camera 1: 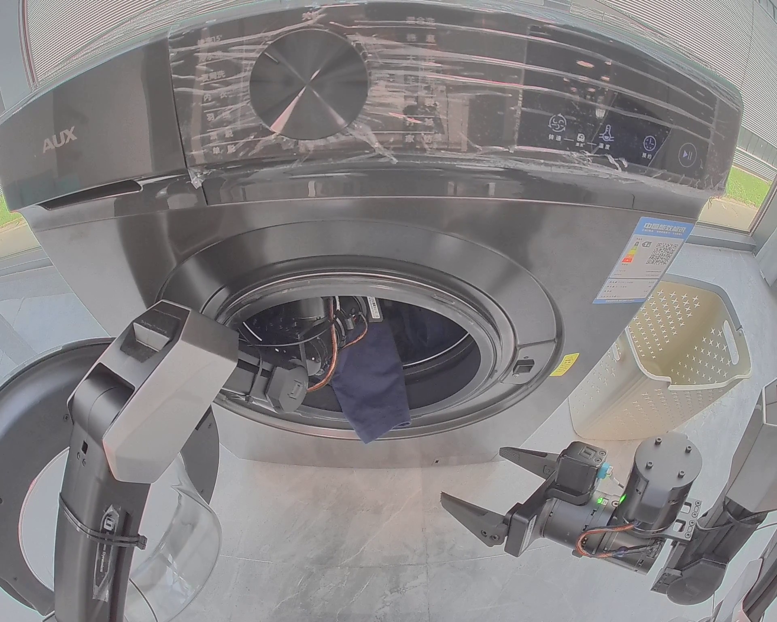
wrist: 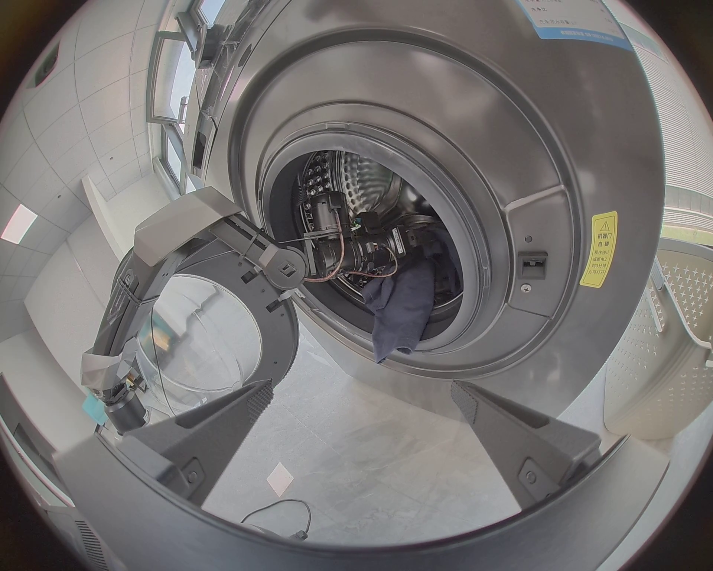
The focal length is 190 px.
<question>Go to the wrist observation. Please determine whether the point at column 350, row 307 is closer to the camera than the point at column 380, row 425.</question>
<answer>yes</answer>
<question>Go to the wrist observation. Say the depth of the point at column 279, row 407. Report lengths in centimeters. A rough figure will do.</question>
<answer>68cm</answer>
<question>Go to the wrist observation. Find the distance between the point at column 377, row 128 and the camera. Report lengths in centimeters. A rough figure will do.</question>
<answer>11cm</answer>
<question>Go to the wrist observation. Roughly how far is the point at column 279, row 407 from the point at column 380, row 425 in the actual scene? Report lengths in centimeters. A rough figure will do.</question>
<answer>45cm</answer>
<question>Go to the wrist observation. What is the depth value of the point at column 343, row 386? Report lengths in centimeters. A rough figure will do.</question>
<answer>65cm</answer>
